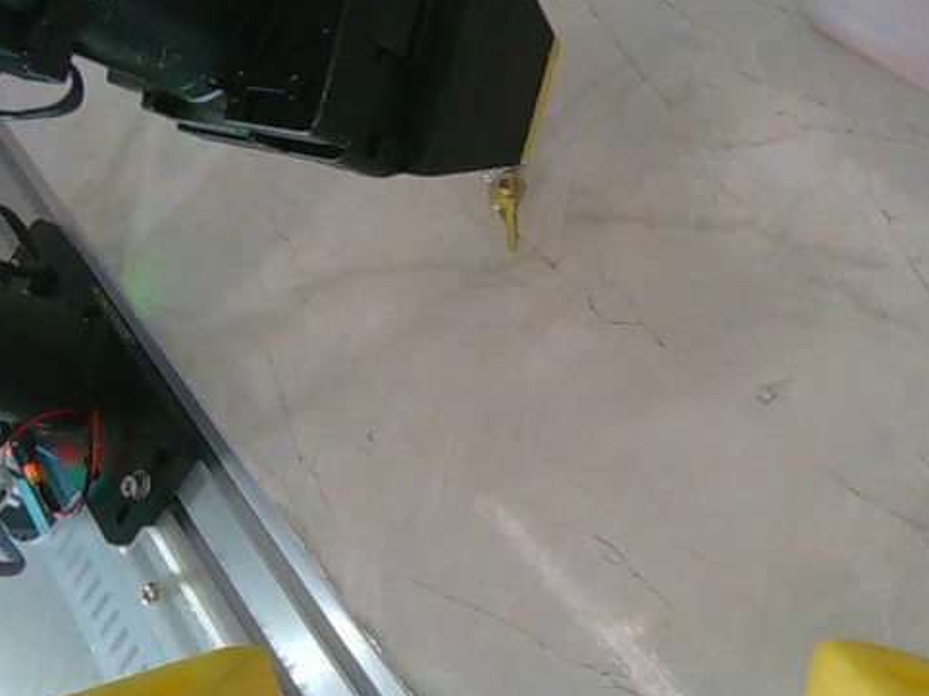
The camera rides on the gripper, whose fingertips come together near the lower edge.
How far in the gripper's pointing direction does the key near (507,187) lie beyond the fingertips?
0.218 m

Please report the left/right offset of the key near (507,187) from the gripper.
left by 0.010 m

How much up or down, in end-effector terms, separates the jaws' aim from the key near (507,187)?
up by 0.018 m

